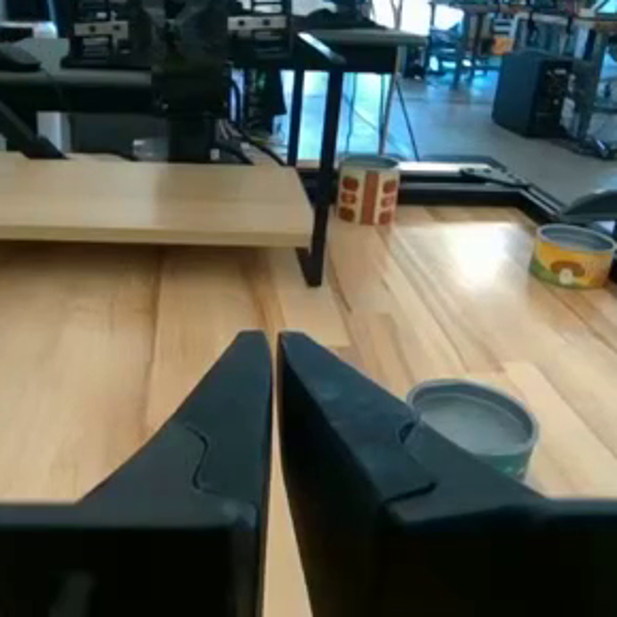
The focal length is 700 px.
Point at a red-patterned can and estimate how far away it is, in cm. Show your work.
Location: (369, 184)
Opposite edges: (369, 156), (369, 224)
Size in the image = 224 - 156 = 68 px
Actual size: about 6.9 cm
Distance = focal length * actual size / size in the image = 700 * 6.9 / 68 = 71.0 cm
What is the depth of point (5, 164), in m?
0.693
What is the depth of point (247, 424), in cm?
7.4
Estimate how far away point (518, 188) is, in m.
0.782
